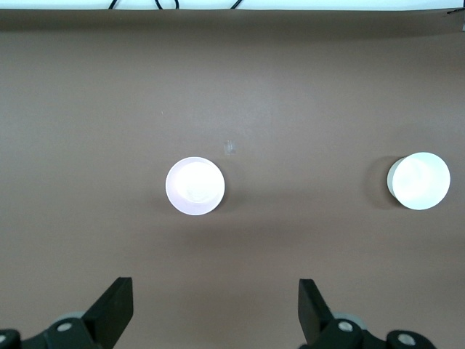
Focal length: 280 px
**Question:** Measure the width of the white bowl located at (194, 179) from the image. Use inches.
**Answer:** To fit around the white bowl located at (194, 179), the fingers should spread 4.8 in.

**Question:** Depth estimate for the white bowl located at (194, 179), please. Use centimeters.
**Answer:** The white bowl located at (194, 179) lies at roughly 60.5 cm from the camera.

